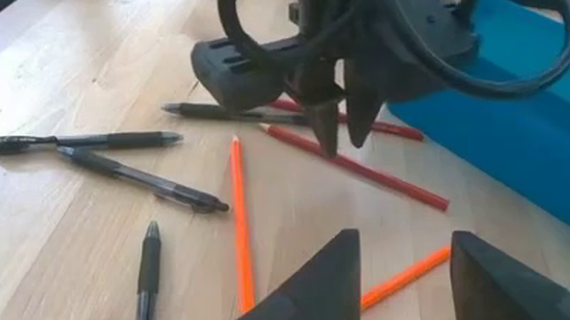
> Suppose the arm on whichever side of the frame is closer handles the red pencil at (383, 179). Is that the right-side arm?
Yes.
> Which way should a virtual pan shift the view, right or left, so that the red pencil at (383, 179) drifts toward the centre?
Right.
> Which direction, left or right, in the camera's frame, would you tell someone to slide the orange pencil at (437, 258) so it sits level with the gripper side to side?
Left.
